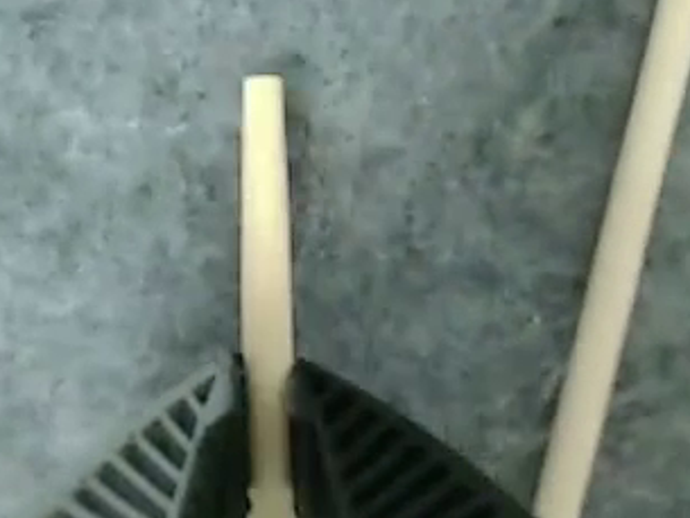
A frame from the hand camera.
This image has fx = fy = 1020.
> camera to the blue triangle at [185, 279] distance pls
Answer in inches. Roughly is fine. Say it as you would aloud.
not in the image
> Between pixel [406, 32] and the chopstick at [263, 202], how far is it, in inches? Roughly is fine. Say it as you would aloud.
one inch
